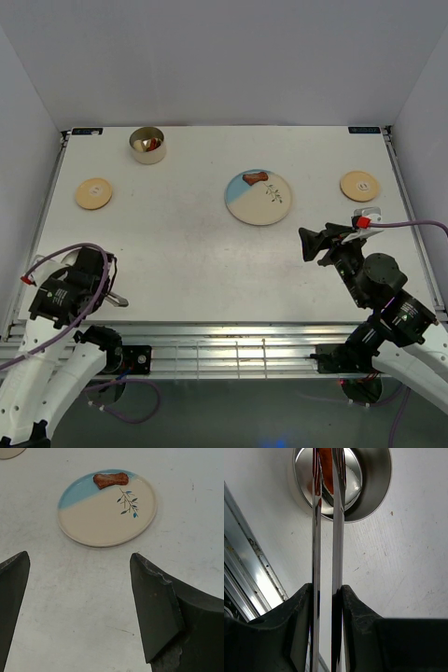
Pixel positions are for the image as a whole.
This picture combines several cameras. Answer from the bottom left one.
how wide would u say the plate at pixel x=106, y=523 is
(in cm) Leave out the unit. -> 20.4
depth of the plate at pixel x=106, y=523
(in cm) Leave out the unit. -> 45.9
